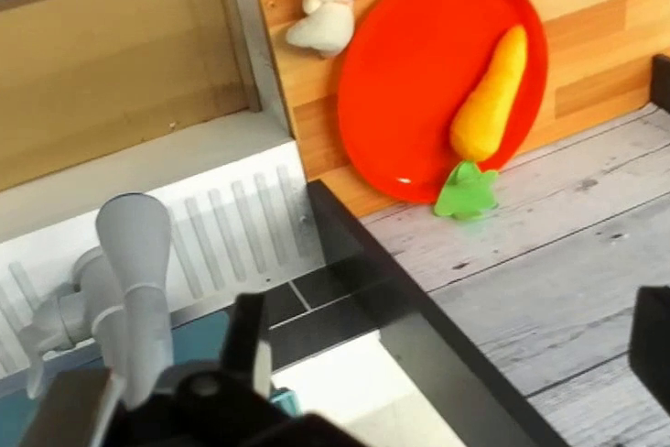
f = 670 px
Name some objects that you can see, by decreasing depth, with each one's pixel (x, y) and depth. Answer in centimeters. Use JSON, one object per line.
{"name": "yellow toy carrot", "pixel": [479, 126], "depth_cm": 51.3}
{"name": "gray toy faucet", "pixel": [115, 298], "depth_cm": 43.5}

